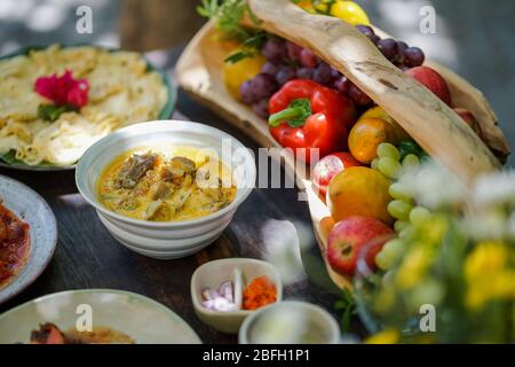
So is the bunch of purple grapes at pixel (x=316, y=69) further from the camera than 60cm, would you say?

yes

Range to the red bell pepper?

approx. 117.2cm

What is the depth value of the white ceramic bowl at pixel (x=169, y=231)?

approx. 103.1cm

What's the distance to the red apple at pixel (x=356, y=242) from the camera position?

approx. 100.8cm

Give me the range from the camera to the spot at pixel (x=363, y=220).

approx. 102.1cm

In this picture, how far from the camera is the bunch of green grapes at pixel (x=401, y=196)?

approx. 102.6cm

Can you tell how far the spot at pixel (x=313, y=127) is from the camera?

approx. 116.3cm

